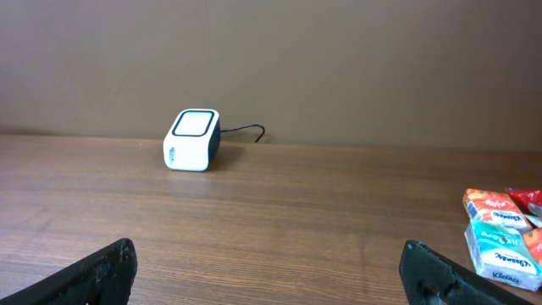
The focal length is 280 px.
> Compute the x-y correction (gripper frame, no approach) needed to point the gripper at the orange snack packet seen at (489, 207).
11.6 inches right; 5.8 inches down
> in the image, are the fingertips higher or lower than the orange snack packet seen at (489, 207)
Lower
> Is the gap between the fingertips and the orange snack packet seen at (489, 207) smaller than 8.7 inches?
No
